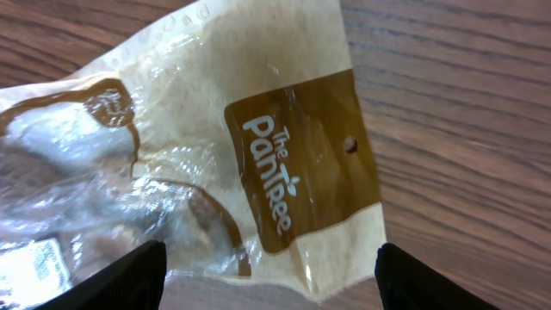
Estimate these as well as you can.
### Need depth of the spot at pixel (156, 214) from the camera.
5.7in

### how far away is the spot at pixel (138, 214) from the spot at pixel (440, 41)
6.6in

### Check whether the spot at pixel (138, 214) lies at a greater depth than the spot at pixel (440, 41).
yes

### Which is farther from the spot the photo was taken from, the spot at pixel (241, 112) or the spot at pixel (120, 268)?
the spot at pixel (241, 112)

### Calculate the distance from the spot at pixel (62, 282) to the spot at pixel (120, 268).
4.7in

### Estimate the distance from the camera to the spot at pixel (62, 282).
6.0in

